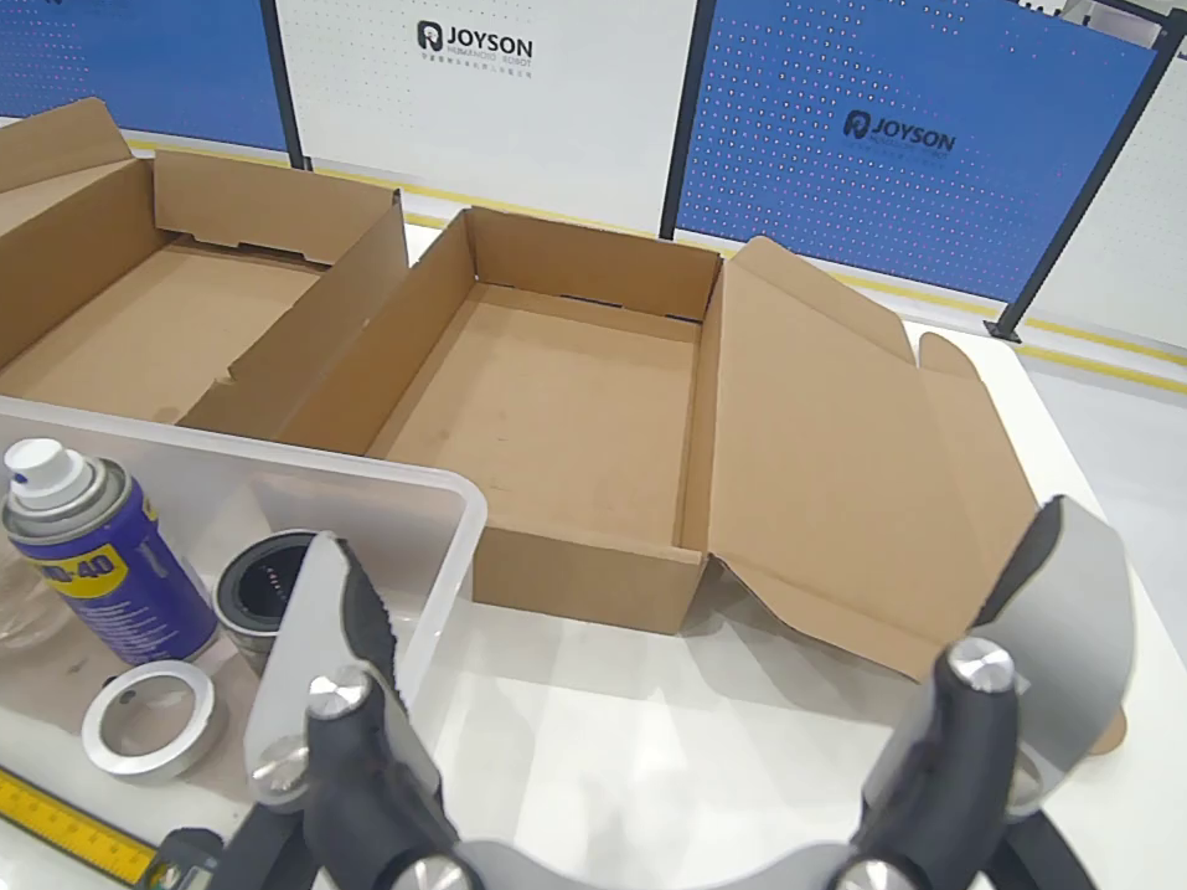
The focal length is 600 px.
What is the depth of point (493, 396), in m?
0.42
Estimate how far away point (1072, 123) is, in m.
1.90
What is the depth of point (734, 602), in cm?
33.7
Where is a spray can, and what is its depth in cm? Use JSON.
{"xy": [80, 515], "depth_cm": 19.4}
